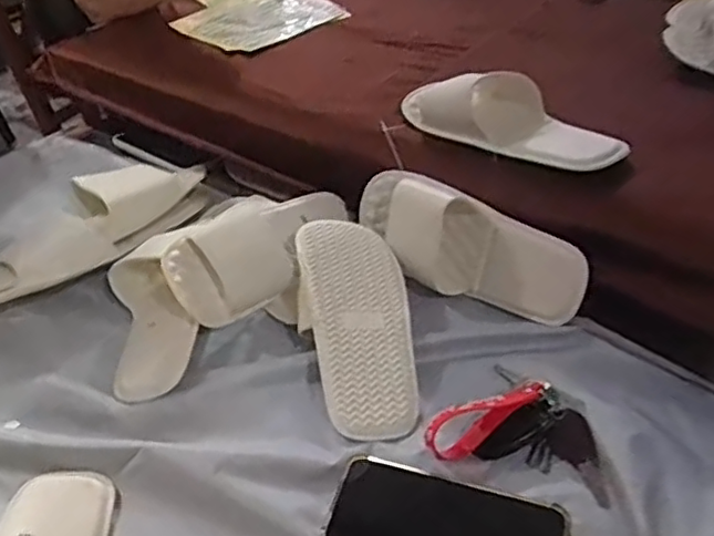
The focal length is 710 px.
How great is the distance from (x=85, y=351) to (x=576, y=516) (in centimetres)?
45.9

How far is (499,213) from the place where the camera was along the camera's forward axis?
0.671 m

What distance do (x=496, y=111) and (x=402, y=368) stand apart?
0.294 metres

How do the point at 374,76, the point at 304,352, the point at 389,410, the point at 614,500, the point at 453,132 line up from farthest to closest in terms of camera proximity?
1. the point at 374,76
2. the point at 453,132
3. the point at 304,352
4. the point at 389,410
5. the point at 614,500

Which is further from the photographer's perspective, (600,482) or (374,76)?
(374,76)

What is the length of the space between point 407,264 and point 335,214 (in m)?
0.115

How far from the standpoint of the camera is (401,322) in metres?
0.636

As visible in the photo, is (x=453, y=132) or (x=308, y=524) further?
(x=453, y=132)

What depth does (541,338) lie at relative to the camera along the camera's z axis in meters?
0.650

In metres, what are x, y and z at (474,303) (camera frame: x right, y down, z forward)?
(0.114, 0.035, 0.696)

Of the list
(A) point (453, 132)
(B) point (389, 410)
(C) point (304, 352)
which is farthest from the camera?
(A) point (453, 132)

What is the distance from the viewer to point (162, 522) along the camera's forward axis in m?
0.526

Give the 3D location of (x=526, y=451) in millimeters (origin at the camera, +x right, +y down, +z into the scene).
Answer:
(131, 142, 558)

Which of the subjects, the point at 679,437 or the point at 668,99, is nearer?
the point at 679,437

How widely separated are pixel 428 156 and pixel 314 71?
26.5 cm

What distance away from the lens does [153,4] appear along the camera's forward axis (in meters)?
1.063

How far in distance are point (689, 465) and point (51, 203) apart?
77.9cm

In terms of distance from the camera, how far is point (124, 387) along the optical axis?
0.635 m

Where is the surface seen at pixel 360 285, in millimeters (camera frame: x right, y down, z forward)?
(3, 16, 663)

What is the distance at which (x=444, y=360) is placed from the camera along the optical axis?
2.102 ft

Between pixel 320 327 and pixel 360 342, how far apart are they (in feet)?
0.122

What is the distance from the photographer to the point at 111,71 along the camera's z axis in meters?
0.948

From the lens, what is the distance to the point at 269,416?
605 millimetres
